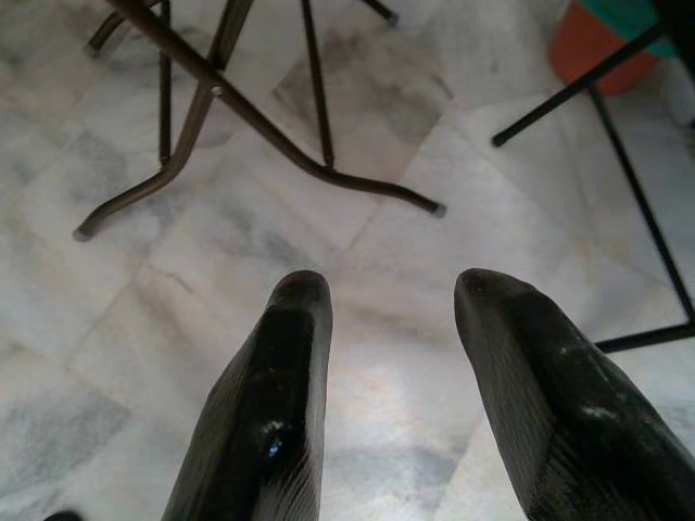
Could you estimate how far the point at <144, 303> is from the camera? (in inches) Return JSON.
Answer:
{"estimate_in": 27.9}
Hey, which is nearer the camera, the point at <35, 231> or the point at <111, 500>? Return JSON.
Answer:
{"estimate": "point at <111, 500>"}
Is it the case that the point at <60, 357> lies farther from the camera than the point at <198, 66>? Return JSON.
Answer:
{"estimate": true}
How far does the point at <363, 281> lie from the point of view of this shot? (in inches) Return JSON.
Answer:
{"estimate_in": 28.2}
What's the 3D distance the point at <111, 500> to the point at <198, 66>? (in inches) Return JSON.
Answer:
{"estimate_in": 23.1}
